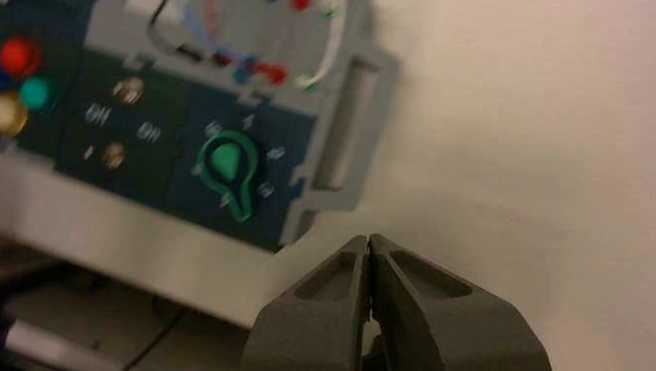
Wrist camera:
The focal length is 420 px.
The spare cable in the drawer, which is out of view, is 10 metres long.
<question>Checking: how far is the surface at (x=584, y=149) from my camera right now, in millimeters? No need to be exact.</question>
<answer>360</answer>
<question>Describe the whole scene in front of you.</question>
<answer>A grey-framed panel with dark sections, colourful round parts and wires sits at the upper left of a pale surface. Dark gripper fingers reach in from the bottom of the view. The image is a little blurry, and a darker area with a cable-like line shows at the lower left.</answer>
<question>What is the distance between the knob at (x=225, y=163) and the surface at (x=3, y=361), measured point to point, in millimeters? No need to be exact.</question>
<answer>367</answer>
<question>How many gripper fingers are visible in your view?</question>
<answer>Two gripper fingers.</answer>
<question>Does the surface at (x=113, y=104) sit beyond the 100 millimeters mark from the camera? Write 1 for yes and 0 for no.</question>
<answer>1</answer>
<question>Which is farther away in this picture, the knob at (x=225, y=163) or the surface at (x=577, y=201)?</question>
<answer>surface at (x=577, y=201)</answer>
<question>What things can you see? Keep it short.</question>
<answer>A control panel, knobs, switches, wires, a pale surface and gripper fingers.</answer>
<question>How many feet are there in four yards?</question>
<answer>There are 12 feet in four yards.</answer>
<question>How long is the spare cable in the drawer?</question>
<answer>The spare cable in the drawer is 10 metres long.</answer>
